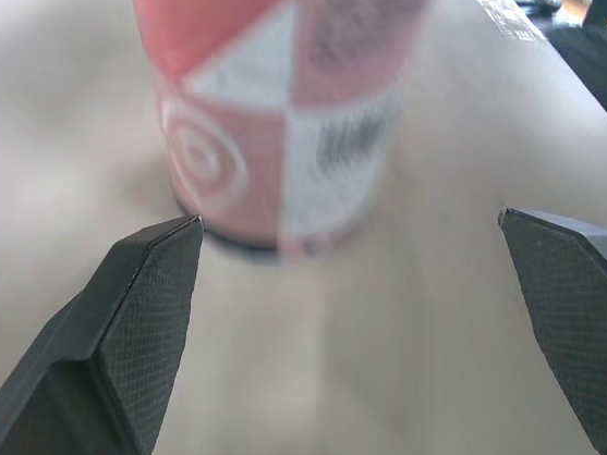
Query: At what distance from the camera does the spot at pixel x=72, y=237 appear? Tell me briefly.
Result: About 12.4 centimetres from the camera.
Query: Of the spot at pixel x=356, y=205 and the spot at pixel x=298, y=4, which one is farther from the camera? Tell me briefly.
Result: The spot at pixel x=356, y=205.
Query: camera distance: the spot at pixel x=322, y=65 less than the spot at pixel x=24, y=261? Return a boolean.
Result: True
